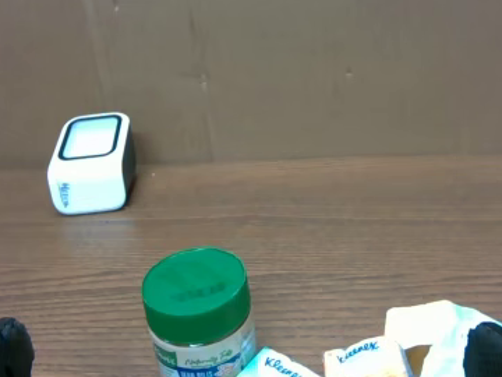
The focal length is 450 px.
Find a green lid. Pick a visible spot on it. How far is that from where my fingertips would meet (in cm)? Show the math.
Where the fingertips would meet: at (250, 343), depth ≈ 9.5 cm
Green lid: at (194, 289), depth ≈ 26.8 cm
Ahead = object depth - fingertip depth = 26.8 - 9.5 = 17.3 cm
Right of the fingertips ≈ -3.3 cm
Down from the fingertips ≈ 3.2 cm
Total distance = sqrt(ahead^2 + right^2 + down^2) = sqrt(17.3^2 + (-3.3)^2 + 3.2^2) = 17.9 cm
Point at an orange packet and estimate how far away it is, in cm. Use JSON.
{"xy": [364, 367], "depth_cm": 27.0}
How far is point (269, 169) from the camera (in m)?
0.612
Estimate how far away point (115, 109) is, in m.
0.647
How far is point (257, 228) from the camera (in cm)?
48.3
